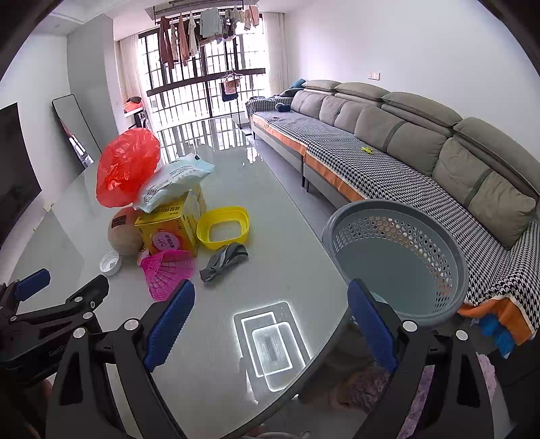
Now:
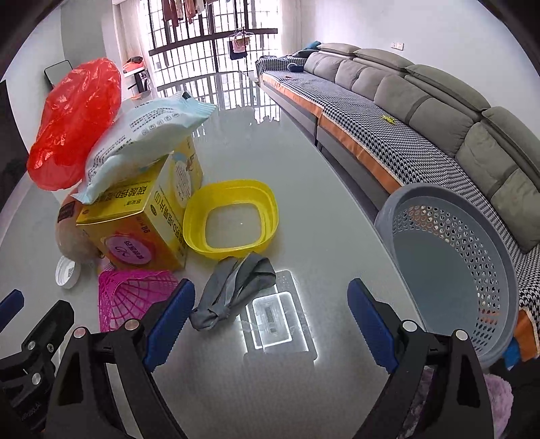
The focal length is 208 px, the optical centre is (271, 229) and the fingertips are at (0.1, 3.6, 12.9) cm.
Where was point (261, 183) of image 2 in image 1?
[242, 208]
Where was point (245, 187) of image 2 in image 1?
[233, 211]
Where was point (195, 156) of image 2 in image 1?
[201, 193]
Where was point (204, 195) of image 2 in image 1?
[208, 216]
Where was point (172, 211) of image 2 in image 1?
[191, 222]
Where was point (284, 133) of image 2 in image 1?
[272, 173]
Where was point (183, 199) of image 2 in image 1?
[196, 216]
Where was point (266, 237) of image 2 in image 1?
[243, 234]
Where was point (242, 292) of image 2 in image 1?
[229, 261]
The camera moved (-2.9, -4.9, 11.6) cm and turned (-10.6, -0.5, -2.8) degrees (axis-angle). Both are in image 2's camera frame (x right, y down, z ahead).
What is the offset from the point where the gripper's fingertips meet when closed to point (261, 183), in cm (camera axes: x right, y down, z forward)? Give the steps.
In image 1: (242, 208)
Lens distortion: small
Corrected for the turn = (242, 208) rotated by (10.6, 0.5, 2.8) degrees = (245, 167)
Parallax in x = 245 - 261 = -16 px
Pixels from centre = 245 - 271 = -26 px
Depth = (focal length · move right - pixels from centre · move ahead) / parallax = (208 · (-2.9) - (-26) · 11.6) / (-16) = (-603.2 - (-301.6)) / (-16) = -301.6 / (-16) = 18.9 cm
Right of the camera = (x - centre x) · depth / focal length = (261 - 271) · 18.9 / 208 = -0.9 cm
Down from the camera = (y - centre y) · depth / focal length = (183 - 229) · 18.9 / 208 = -4.2 cm
From the fingertips = (right, down, depth) - fingertips = (-0.9, -4.2, 18.9) - (0.1, 3.6, 12.9) = (-1.0, -7.8, 6.0) cm
Between the fingers? no
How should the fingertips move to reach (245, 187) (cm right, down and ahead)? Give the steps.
In image 1: (233, 211)
Lens distortion: small
Corrected for the turn = (233, 211) rotated by (10.6, 0.5, 2.8) degrees = (236, 169)
Parallax in y = 169 - 187 = -18 px
Pixels from centre = 169 - 229 = -60 px
Depth = (focal length · move down - pixels from centre · move ahead) / parallax = (208 · (-4.9) - (-60) · 11.6) / (-18) = (-1019.2 - (-696)) / (-18) = -323.2 / (-18) = 18.0 cm
Right of the camera = (x - centre x) · depth / focal length = (245 - 271) · 18.0 / 208 = -2.2 cm
Down from the camera = (y - centre y) · depth / focal length = (187 - 229) · 18.0 / 208 = -3.6 cm
From the fingertips = (right, down, depth) - fingertips = (-2.2, -3.6, 18.0) - (0.1, 3.6, 12.9) = (-2.3, -7.2, 5.1) cm
Between the fingers? no
